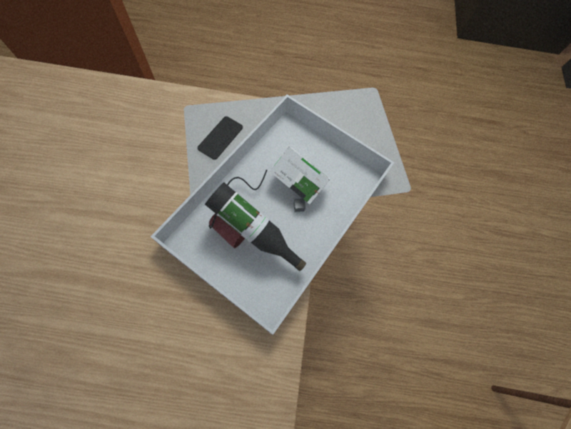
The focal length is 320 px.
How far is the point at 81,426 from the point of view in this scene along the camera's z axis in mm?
746

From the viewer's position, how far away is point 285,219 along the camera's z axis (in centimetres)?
95.9

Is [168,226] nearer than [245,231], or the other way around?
[245,231]

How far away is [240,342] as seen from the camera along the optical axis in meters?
0.832

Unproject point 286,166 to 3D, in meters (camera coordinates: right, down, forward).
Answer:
(0.003, -0.137, 0.918)

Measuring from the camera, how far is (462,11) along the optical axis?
2303 millimetres

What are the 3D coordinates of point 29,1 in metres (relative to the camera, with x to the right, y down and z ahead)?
(-1.081, -0.897, 1.367)

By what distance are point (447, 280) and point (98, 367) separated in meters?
1.572

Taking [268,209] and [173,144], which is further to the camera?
[173,144]

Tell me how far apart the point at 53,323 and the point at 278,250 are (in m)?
0.597

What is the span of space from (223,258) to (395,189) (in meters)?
0.569

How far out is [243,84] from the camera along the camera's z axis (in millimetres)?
2061

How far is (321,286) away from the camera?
5.340 ft

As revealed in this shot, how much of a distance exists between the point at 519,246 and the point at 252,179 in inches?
63.35

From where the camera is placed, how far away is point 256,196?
980 millimetres

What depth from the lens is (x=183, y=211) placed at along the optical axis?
90.2 centimetres

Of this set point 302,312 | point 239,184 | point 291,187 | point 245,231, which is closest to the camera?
point 245,231
